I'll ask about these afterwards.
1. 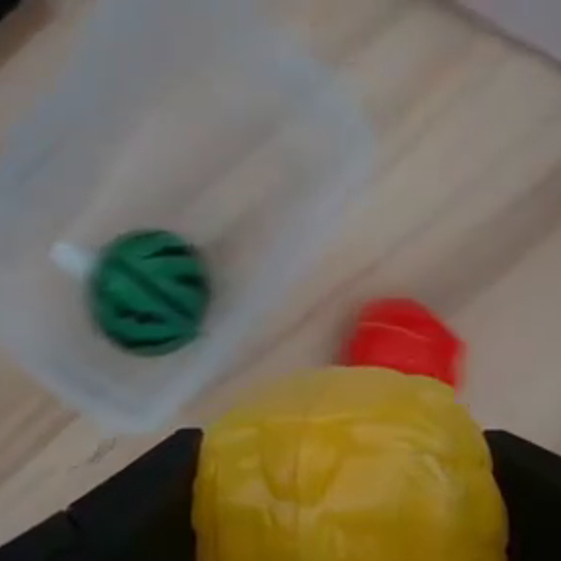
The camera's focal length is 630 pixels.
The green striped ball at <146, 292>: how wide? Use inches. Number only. 2.0
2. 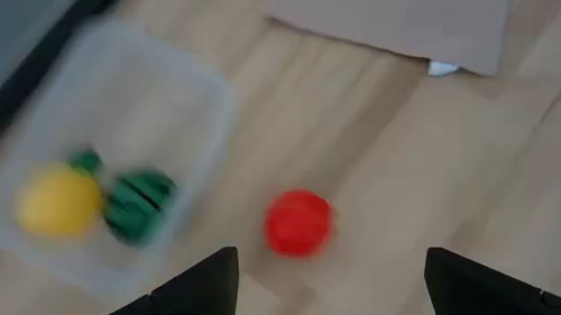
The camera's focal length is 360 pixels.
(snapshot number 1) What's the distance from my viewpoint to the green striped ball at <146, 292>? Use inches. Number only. 11.3
